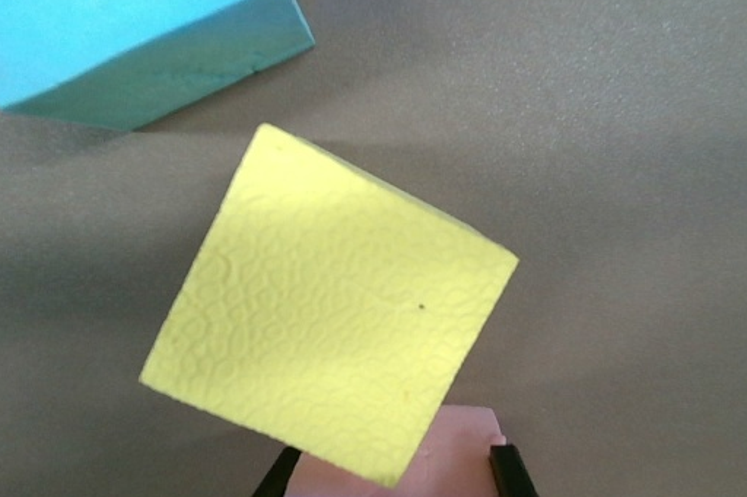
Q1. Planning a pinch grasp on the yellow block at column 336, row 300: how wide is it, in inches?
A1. 2.3 inches wide.

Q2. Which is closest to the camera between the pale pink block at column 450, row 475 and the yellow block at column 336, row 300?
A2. The yellow block sits closer.

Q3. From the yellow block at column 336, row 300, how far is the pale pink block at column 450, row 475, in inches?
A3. I get 2.2 inches.

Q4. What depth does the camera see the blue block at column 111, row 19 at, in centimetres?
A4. 10.8 centimetres or so.

